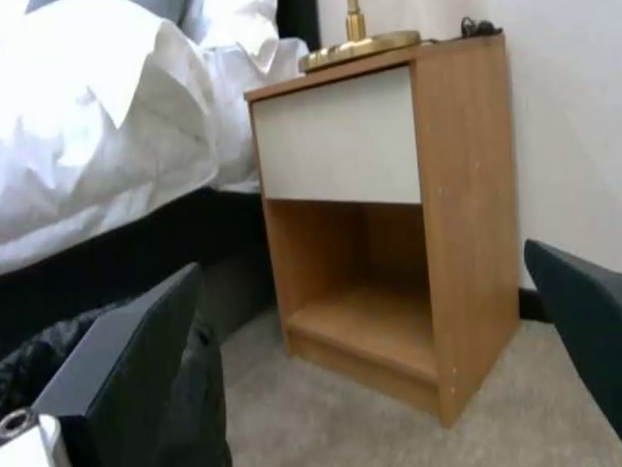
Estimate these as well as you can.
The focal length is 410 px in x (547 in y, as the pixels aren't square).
Of the pair the surface at (532, 130) and the surface at (473, 41), the one farther out is the surface at (532, 130).
The distance from the camera to the surface at (149, 397) is 0.10 meters.
The surface at (37, 203) sits 0.60 meters from the camera.
The straight-line distance between the surface at (411, 181) and the surface at (532, 130) is 0.33 meters.
The z-distance from the camera to the surface at (411, 181) is 0.57 meters.
From the viewpoint of this photo, the surface at (311, 421) is 0.71 meters away.
The surface at (311, 421) lies at a distance from the surface at (473, 41) of about 0.55 meters.
Seen from the camera, the surface at (255, 371) lies at a depth of 0.89 meters.
